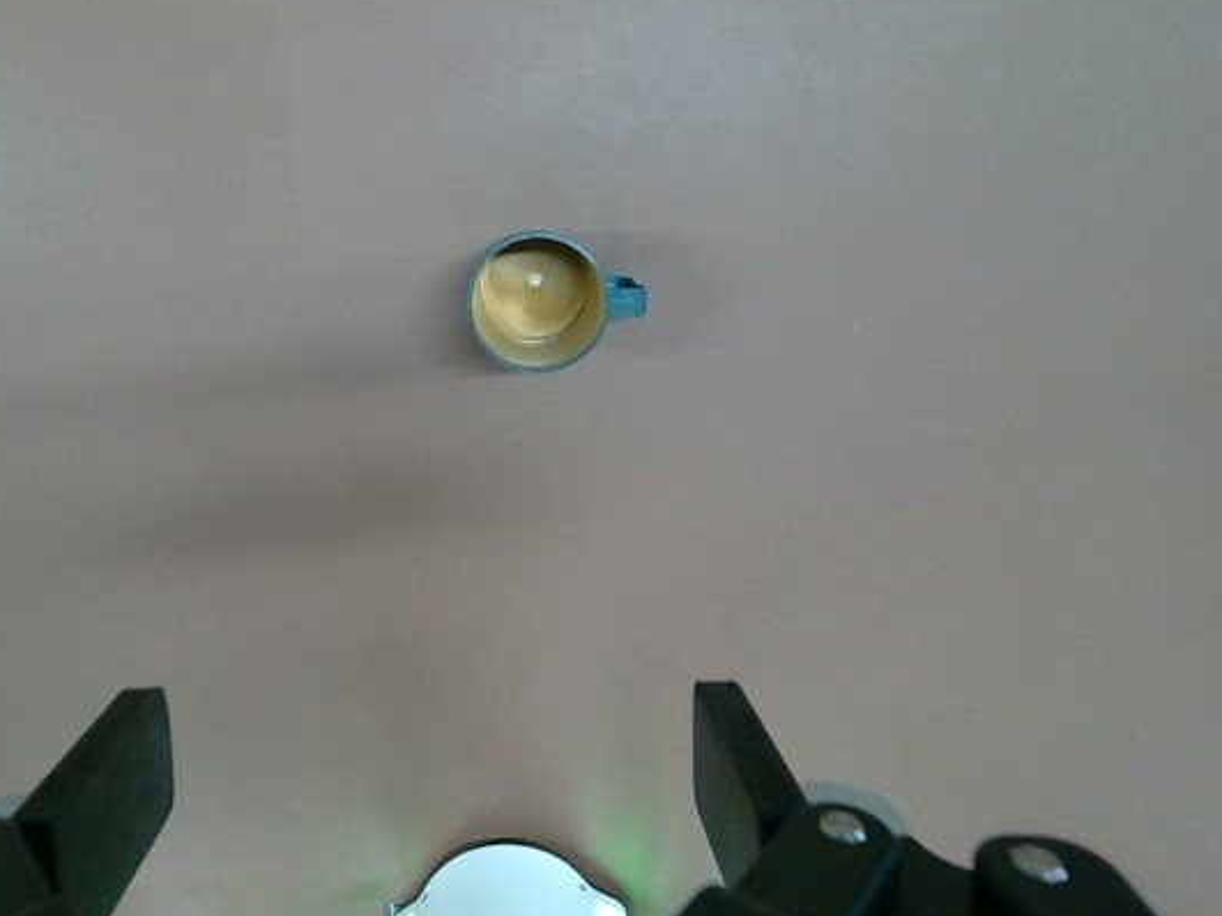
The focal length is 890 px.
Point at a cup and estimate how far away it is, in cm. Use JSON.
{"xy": [544, 302], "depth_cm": 60.3}
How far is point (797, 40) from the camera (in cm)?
56.9
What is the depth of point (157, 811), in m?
0.15
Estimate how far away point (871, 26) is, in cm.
56.6
